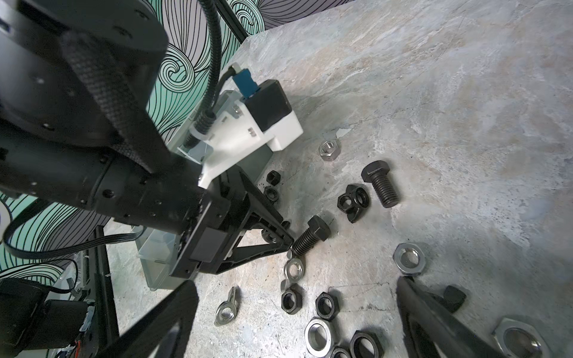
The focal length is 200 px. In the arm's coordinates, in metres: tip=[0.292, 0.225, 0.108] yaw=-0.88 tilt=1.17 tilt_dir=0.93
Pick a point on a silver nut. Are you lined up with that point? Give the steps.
Silver nut: at (409, 256)
Where the gripper would land if it went straight down: (353, 310)
Error right in the picture: about 0.053 m
Error up in the picture: about 0.031 m
Picture right, in the arm's axes = (cos(yaw), sin(yaw)) = (cos(-0.88), sin(-0.88)) = (0.637, -0.771)
Picture up, in the arm's axes = (-sin(yaw), cos(yaw)) = (0.771, 0.637)
Move = error right * picture right + error up * picture up = 0.053 * (0.637, -0.771) + 0.031 * (0.771, 0.637) = (0.058, -0.021) m
New position = tip + move = (0.292, 0.225) + (0.058, -0.021) = (0.350, 0.204) m
Length of the move = sqrt(0.058^2 + (-0.021)^2) = 0.062 m
Lined up (within 0.02 m)? 0.062 >= 0.02, so no
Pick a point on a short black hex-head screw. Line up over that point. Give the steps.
Short black hex-head screw: at (374, 172)
Where the gripper would land if it went straight down: (353, 310)
Error right in the picture: about 0.046 m
Error up in the picture: about 0.101 m
Picture right, in the arm's axes = (cos(yaw), sin(yaw)) = (cos(-0.88), sin(-0.88)) = (0.637, -0.771)
Picture up, in the arm's axes = (-sin(yaw), cos(yaw)) = (0.771, 0.637)
Move = error right * picture right + error up * picture up = 0.046 * (0.637, -0.771) + 0.101 * (0.771, 0.637) = (0.107, 0.029) m
New position = tip + move = (0.292, 0.225) + (0.107, 0.029) = (0.399, 0.254) m
Length of the move = sqrt(0.107^2 + 0.029^2) = 0.111 m
Lined up before the move (within 0.02 m)? 0.111 >= 0.02, so no
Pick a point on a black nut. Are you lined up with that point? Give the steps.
Black nut: at (327, 302)
Where the gripper would land if it went straight down: (353, 310)
Error right in the picture: about -0.023 m
Error up in the picture: about 0.006 m
Picture right, in the arm's axes = (cos(yaw), sin(yaw)) = (cos(-0.88), sin(-0.88)) = (0.637, -0.771)
Picture up, in the arm's axes = (-sin(yaw), cos(yaw)) = (0.771, 0.637)
Move = error right * picture right + error up * picture up = -0.023 * (0.637, -0.771) + 0.006 * (0.771, 0.637) = (-0.010, 0.022) m
New position = tip + move = (0.292, 0.225) + (-0.010, 0.022) = (0.282, 0.247) m
Length of the move = sqrt((-0.010)^2 + 0.022^2) = 0.024 m
Lined up (within 0.02 m)? 0.024 >= 0.02, so no
